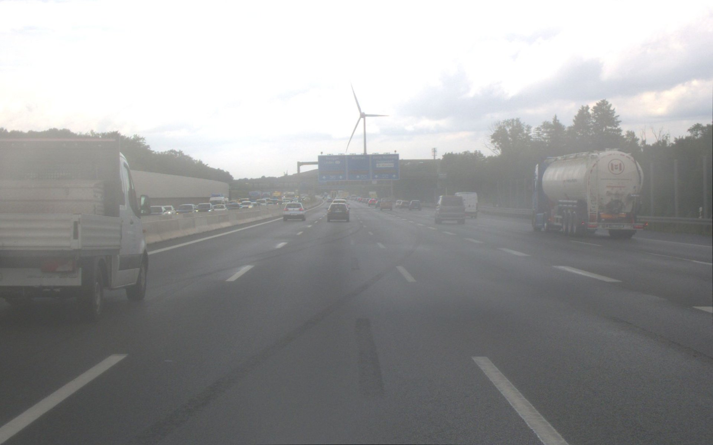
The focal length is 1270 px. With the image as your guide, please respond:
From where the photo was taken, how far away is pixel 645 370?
462 inches

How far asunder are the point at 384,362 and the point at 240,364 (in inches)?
56.6

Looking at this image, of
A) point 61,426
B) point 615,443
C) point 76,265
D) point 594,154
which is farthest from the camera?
point 594,154

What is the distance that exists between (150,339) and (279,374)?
333 centimetres

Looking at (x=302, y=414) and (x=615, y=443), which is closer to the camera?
(x=615, y=443)

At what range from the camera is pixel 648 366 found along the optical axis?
11817 millimetres

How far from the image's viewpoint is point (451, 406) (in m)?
9.62

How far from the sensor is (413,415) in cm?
930

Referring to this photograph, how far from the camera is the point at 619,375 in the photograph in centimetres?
1118

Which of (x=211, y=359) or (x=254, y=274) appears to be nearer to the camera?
(x=211, y=359)

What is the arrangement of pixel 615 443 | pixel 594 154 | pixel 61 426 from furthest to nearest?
pixel 594 154
pixel 61 426
pixel 615 443

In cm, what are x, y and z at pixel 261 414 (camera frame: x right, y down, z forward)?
(-67, 142, 922)

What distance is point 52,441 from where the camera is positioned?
27.0 ft

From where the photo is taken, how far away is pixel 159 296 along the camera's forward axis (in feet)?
66.5

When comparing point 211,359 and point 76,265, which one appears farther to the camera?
point 76,265

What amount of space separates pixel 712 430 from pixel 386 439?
2272mm

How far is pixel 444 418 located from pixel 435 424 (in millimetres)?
257

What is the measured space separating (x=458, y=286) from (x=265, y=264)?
8.01m

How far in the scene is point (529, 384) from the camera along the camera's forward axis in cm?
1086

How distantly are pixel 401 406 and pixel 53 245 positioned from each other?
15.8 feet

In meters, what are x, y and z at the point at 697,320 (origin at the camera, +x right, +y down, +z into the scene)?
(4.47, 1.33, 16.58)

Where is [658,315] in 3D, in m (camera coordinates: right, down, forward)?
(4.15, 1.32, 17.38)

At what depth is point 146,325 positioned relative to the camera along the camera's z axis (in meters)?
15.6
